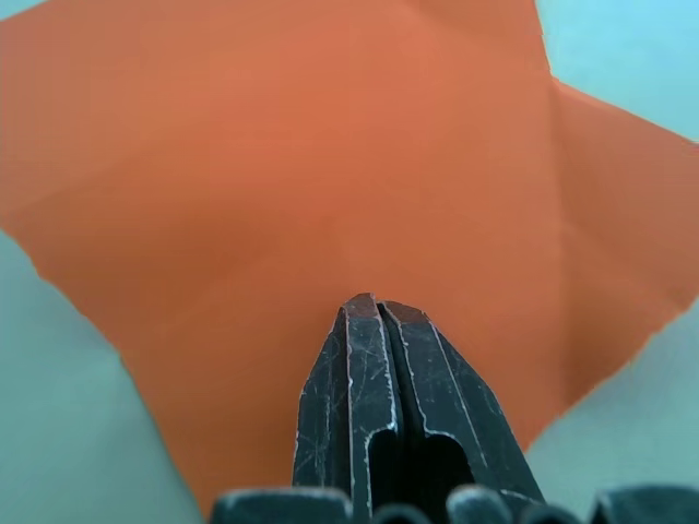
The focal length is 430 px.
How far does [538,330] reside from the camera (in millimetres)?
102

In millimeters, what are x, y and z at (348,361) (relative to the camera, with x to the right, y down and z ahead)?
(0, 16, 68)

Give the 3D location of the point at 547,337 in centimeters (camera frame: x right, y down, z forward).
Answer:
(4.7, 1.9, 10.2)

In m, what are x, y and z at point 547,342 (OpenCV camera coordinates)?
(0.047, 0.020, 0.101)

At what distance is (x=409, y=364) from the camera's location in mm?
68

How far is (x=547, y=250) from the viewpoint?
11.2 cm

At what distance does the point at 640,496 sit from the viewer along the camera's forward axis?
4.3cm

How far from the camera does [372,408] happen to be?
0.197 ft

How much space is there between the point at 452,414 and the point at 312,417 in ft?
0.066

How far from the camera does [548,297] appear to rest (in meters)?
0.106

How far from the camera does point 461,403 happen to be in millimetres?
62

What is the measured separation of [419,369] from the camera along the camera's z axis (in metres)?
0.067

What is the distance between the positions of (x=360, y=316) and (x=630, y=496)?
0.153 ft

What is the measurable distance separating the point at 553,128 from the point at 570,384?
77 millimetres

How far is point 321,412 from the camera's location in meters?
0.062
